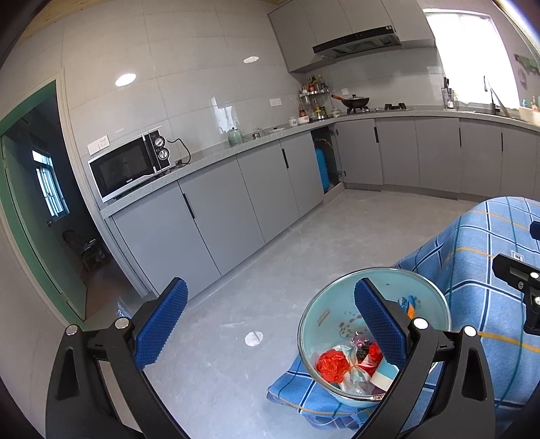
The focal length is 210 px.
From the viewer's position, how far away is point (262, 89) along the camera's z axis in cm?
190.4

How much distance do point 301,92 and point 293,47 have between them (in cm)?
62.0

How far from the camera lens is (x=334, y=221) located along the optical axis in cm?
166.6

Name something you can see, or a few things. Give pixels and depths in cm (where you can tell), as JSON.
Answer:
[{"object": "red crumpled wrapper", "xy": [332, 364], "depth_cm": 28.3}, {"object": "light blue enamel basin", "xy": [321, 314], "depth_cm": 31.8}, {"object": "green-framed doorway", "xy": [30, 202]}, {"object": "blue plaid cloth", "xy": [473, 243]}]

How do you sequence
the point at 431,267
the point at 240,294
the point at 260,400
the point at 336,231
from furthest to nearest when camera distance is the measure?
the point at 336,231
the point at 240,294
the point at 260,400
the point at 431,267

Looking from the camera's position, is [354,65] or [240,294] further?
[354,65]

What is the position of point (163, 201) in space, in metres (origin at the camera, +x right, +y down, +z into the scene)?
(-0.541, -0.103, 0.956)

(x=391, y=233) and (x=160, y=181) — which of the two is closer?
(x=160, y=181)

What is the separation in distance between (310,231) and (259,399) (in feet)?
4.135

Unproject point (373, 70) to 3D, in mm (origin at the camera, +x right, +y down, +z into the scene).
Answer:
(1163, -1724, 1681)

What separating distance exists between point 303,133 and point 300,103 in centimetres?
104.0

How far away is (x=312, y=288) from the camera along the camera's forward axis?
1107 millimetres

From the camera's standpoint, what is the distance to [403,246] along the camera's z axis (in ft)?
3.792

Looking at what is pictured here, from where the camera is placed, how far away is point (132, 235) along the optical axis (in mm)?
865

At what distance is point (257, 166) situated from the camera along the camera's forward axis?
132.6cm

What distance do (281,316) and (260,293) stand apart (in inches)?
9.03

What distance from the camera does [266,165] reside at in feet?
4.505

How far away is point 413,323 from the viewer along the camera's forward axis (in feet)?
0.206
